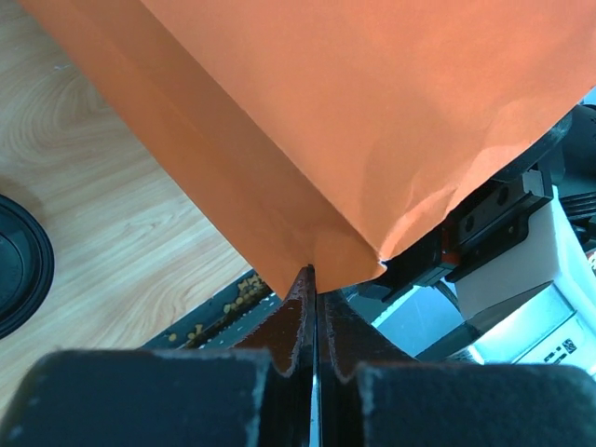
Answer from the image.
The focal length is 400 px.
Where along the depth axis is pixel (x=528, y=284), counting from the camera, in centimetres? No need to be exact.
11 centimetres.
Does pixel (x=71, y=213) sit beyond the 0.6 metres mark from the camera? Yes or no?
No.
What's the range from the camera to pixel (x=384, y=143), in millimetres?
112 millimetres.
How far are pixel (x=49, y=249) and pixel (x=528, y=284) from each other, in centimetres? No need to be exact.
25 centimetres.
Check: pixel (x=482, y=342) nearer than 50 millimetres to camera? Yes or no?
No.
